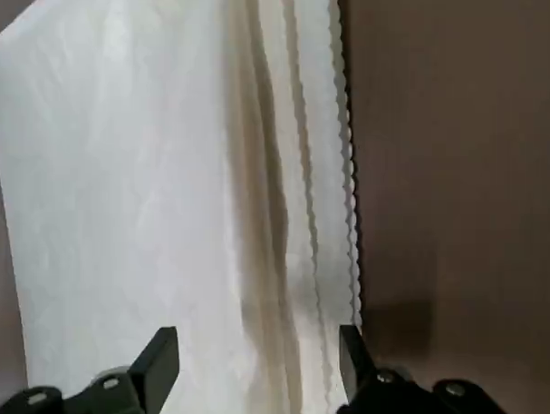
Depth-wise, how much farther is the spot at pixel (27, 276) than the spot at pixel (56, 226)? Measure in inches.
2 in
Is the spot at pixel (124, 365) nearer the camera than the spot at pixel (386, 157) is?
no
What's the straight distance from the spot at pixel (463, 359) over to the spot at pixel (56, 226)? Measure in inches.
12 in
How far does the camera sit from the spot at pixel (463, 359)? Measure in inches.
5 in
Not the pixel distance, the real one: how far is the spot at pixel (386, 157) from the spot at pixel (27, 276)? Measure in inches.
14 in
Range to the spot at pixel (289, 352)? Measure in inches.
7 in
